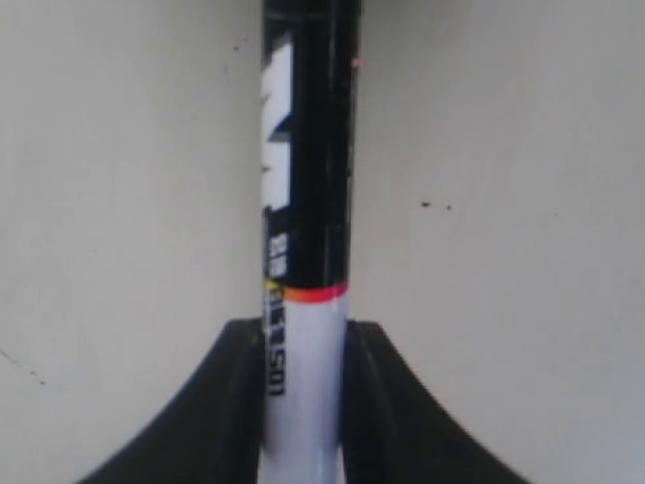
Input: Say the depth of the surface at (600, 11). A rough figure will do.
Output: 13 centimetres.
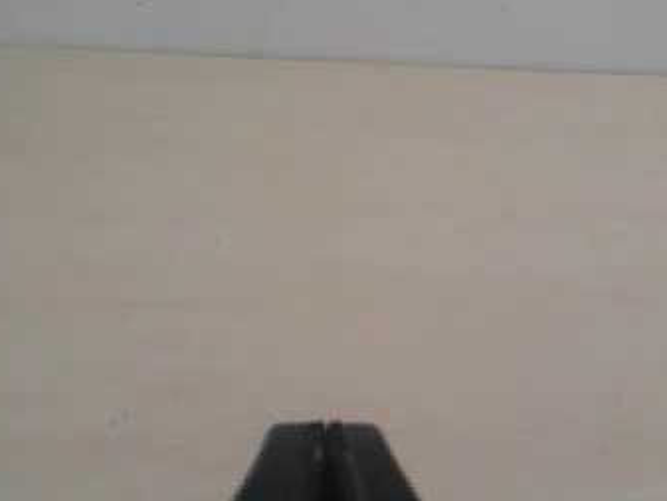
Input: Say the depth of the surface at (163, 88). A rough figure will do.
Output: 63 centimetres.
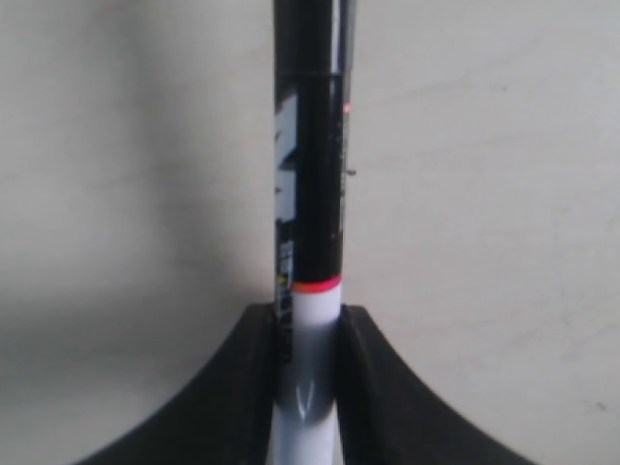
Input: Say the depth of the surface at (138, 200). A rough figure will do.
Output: 12 centimetres.
